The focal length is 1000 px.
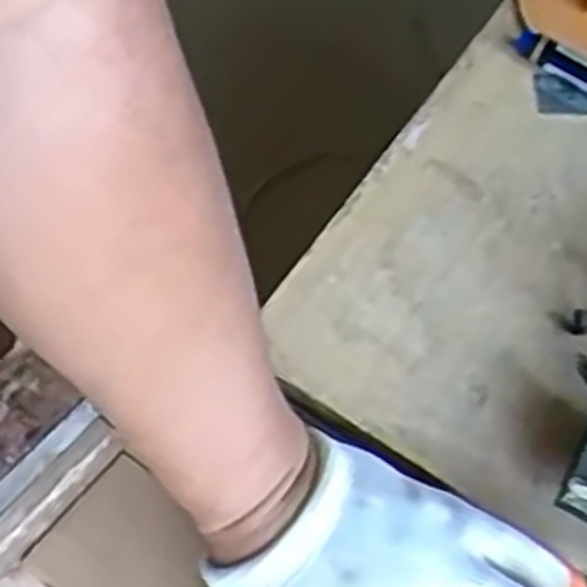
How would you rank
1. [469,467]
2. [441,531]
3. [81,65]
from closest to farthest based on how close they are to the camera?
[81,65] < [441,531] < [469,467]

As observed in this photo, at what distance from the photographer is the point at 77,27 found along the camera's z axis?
24.0cm

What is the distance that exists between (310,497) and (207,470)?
5.1 centimetres

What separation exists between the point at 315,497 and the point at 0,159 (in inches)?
7.83

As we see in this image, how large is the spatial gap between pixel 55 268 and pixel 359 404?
8.27 inches

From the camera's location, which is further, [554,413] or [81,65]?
[554,413]

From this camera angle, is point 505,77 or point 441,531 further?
point 505,77

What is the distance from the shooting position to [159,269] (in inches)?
11.44

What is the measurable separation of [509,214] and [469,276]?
1.55 inches

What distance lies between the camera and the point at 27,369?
473 mm

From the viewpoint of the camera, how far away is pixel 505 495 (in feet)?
1.424

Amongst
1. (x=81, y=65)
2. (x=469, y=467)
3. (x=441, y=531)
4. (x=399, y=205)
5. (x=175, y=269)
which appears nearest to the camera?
(x=81, y=65)

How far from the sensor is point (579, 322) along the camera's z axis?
48.2 cm

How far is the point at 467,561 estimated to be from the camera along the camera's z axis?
39.5 cm

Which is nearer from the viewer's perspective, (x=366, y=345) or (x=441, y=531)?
(x=441, y=531)

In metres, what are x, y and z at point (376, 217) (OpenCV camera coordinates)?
(0.042, -0.038, 0.505)

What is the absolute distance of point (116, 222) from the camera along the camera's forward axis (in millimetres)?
274

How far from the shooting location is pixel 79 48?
0.796ft

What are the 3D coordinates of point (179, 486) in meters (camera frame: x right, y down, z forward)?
(-0.043, 0.073, 0.378)

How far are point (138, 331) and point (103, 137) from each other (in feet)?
0.229

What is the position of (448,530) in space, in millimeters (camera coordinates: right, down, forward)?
(63, 96, 403)

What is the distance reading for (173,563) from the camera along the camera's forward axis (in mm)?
466

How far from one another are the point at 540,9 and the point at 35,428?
0.355 metres
